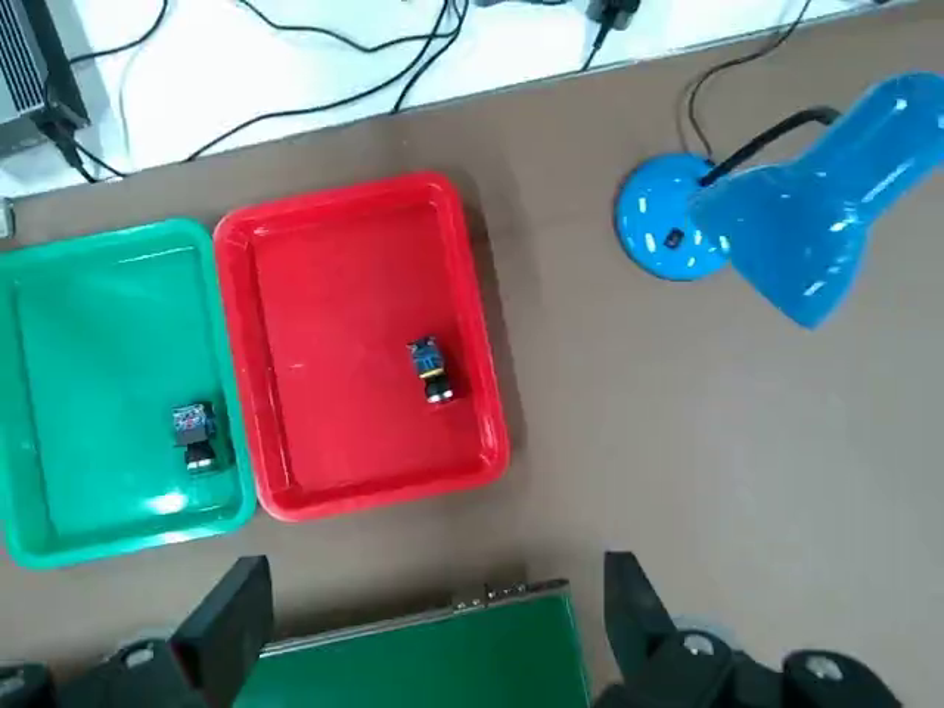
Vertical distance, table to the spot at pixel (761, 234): 302mm
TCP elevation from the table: 460mm
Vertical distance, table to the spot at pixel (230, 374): 28mm
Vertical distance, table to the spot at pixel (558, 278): 0mm
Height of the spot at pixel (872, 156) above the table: 323mm
